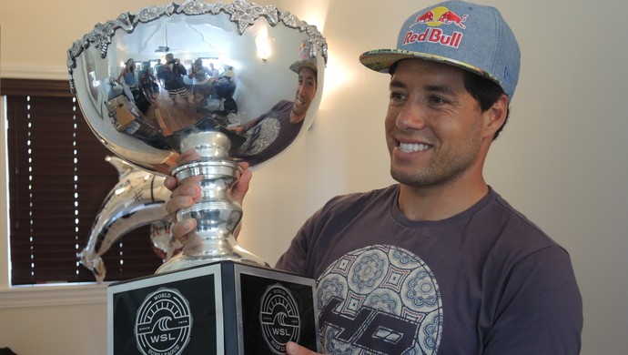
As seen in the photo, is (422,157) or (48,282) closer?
(422,157)

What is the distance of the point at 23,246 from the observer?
11.5 feet

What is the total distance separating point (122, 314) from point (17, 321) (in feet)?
9.74

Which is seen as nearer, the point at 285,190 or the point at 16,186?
the point at 285,190

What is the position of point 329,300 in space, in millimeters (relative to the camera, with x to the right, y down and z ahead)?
(22, 180, 1003)

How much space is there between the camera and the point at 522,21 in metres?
1.25

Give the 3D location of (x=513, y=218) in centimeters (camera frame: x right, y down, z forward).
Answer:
(26, 5, 91)

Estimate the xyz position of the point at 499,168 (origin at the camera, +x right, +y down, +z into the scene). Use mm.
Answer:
(354, -17, 1312)

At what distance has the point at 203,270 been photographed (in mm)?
729

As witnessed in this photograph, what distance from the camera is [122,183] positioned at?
2.52 m

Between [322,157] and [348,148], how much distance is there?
29 cm

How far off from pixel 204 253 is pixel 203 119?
169 millimetres

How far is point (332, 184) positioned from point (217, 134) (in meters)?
1.31

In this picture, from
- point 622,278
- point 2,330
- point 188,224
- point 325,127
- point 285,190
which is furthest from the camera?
point 2,330

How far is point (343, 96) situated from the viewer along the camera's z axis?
2164mm

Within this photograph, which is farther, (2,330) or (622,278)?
(2,330)

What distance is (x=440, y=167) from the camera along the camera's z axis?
967 mm

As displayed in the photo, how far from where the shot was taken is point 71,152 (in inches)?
139

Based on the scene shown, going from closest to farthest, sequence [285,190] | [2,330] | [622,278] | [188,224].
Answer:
[188,224] < [622,278] < [285,190] < [2,330]

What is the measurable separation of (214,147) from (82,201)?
2862mm

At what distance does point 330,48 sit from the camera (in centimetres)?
232

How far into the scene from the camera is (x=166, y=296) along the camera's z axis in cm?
75

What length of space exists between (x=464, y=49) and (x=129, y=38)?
0.44m
